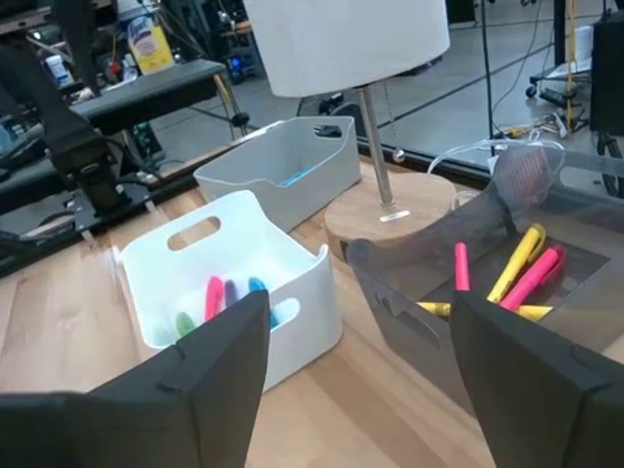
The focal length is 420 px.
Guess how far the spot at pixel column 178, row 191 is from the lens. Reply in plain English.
The image puts the spot at pixel column 178, row 191 at a depth of 0.757 meters.
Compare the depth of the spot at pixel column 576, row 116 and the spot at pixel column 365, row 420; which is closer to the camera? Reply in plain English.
Depth-wise, of the spot at pixel column 576, row 116 and the spot at pixel column 365, row 420, the nearer is the spot at pixel column 365, row 420.
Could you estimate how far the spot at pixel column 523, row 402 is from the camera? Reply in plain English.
The camera is separated from the spot at pixel column 523, row 402 by 0.074 meters.
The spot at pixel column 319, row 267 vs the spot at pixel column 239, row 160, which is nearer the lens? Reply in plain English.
When the spot at pixel column 319, row 267 and the spot at pixel column 239, row 160 are compared by distance to the camera, the closer is the spot at pixel column 319, row 267.
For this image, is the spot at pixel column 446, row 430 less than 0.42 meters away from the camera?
Yep.
